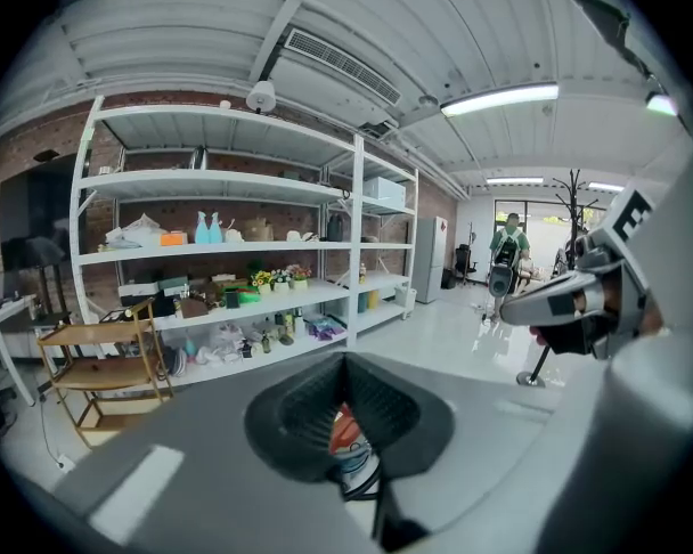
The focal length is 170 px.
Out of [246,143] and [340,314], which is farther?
[340,314]

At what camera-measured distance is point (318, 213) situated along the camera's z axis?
1.811 m

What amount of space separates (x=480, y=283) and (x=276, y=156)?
229.55 inches

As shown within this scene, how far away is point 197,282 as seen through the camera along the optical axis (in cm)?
102.6

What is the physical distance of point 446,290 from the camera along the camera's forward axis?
3720 millimetres

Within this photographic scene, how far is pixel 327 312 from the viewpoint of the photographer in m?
2.061

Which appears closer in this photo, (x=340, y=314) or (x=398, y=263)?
(x=340, y=314)

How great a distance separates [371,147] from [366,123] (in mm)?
412

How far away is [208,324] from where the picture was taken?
1.237m

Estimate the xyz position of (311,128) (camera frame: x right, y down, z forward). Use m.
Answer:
(-0.396, -1.685, 1.565)

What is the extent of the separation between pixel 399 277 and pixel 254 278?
1.623 metres

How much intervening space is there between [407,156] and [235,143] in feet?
7.733

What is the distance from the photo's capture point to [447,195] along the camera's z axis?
402.0 cm

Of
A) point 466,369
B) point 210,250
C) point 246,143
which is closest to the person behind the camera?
point 210,250

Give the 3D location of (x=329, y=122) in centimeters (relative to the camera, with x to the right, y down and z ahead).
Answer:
(-19.0, -175.6, 155.6)

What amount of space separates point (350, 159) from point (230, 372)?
1.980 m

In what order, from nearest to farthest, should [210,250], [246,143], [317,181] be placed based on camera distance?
1. [210,250]
2. [246,143]
3. [317,181]

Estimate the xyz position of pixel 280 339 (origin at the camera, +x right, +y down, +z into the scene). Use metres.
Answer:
(-0.550, 0.523, 1.352)

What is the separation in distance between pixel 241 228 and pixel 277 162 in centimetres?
74.2

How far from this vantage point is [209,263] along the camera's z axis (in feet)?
4.204

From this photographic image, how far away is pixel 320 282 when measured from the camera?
5.773 feet

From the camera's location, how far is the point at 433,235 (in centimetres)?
252.9

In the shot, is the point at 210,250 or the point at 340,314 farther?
the point at 340,314
